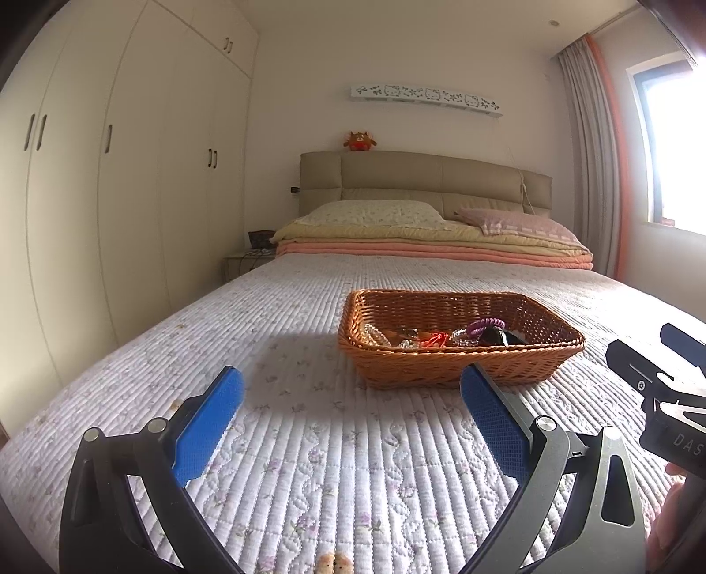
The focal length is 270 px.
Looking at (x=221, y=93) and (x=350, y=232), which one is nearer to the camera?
(x=350, y=232)

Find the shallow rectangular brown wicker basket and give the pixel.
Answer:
(459, 367)

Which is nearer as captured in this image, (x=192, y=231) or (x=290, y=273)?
(x=290, y=273)

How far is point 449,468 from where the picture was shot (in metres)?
0.167

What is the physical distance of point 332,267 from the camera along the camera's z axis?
35.72 inches

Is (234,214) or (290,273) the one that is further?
(234,214)

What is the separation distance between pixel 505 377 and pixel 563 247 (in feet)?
4.500

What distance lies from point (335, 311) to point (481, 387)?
420 millimetres

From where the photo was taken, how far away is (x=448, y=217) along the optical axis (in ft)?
5.272

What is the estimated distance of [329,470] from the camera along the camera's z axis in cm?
17.2

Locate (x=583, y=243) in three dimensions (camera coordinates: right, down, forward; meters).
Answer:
(1.945, -0.416, 1.660)

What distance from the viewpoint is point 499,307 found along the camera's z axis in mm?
391

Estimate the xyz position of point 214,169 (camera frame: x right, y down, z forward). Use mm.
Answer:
(-914, -804, 1486)

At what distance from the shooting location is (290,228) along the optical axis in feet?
4.033

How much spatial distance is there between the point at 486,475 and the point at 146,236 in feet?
4.686

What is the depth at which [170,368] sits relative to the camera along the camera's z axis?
0.917 ft

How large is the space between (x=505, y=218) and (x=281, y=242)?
1.129m

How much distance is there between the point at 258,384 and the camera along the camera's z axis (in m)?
0.274
